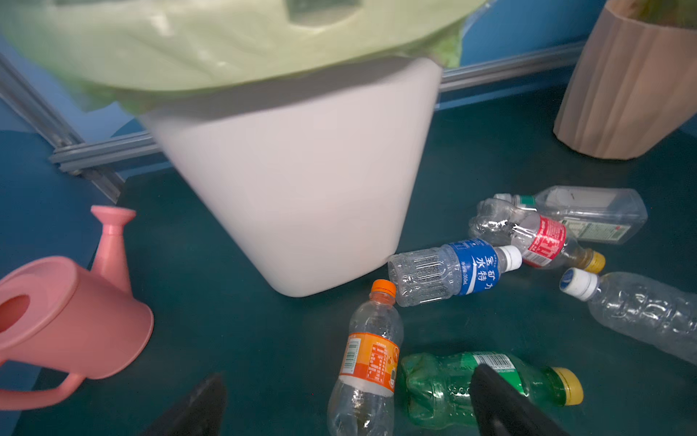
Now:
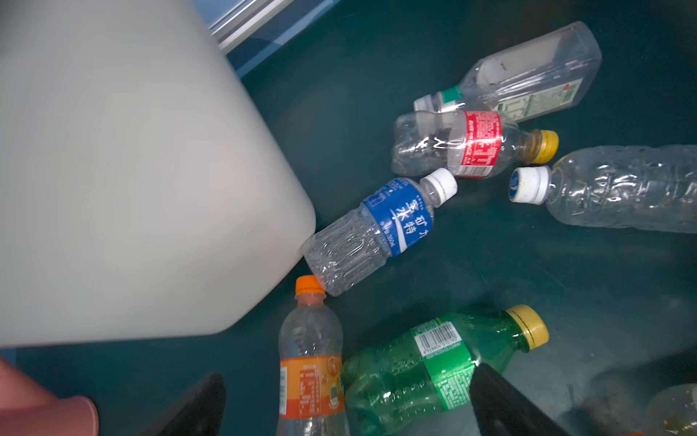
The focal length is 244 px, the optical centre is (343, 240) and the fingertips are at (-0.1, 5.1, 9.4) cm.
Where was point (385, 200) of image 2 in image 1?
[469, 248]
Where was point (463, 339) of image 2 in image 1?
[516, 368]
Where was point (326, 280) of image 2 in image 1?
[405, 288]
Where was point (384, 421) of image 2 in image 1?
[436, 414]
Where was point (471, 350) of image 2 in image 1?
[522, 378]
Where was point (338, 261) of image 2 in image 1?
[421, 277]
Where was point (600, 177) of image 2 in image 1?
[639, 294]
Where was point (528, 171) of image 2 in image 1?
[581, 272]
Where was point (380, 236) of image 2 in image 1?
[458, 272]
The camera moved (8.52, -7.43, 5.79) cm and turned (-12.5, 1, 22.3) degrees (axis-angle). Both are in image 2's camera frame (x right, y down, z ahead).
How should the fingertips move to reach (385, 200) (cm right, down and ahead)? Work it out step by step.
Match in image 1: (469, 248)
Lens distortion: small
With the camera's turn undone = (469, 248) rotated by (12.5, -1, -22.3) degrees = (451, 146)
Parallax in x = 451 - 385 = 66 px
Pixels from centre = 451 - 343 = 108 px
Depth = (focal length × move right - pixels from centre × move ahead) / parallax = (244 × 8.52 - 108 × 5.79) / 66 = (2078.88 - 625.32) / 66 = 1453.56 / 66 = 22.0 cm
Right of the camera ≈ 3.9 cm
Down from the camera ≈ -3.4 cm
Offset = (right, down, depth) - fingertips = (3.9, -3.4, 22.0) - (-0.1, 5.1, 9.4) = (4.0, -8.5, 12.6) cm
If I closed now, would that point be between the fingertips? no
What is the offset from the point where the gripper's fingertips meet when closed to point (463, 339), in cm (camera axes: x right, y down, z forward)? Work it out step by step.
Match in image 1: (516, 368)
Lens distortion: small
With the camera's turn undone = (516, 368) rotated by (12.5, -1, -22.3) degrees = (524, 239)
Parallax in y = 239 - 339 = -100 px
Pixels from centre = 239 - 240 = -1 px
Depth = (focal length × move down - pixels from centre × move ahead) / parallax = (244 × (-7.43) - (-1) × 5.79) / (-100) = (-1812.92 - (-5.79)) / (-100) = -1807.13 / (-100) = 18.1 cm
Right of the camera ≈ 8.9 cm
Down from the camera ≈ 6.8 cm
Offset = (right, down, depth) - fingertips = (8.9, 6.8, 18.1) - (-0.1, 5.1, 9.4) = (9.0, 1.7, 8.7) cm
If I closed now, would that point be between the fingertips? no
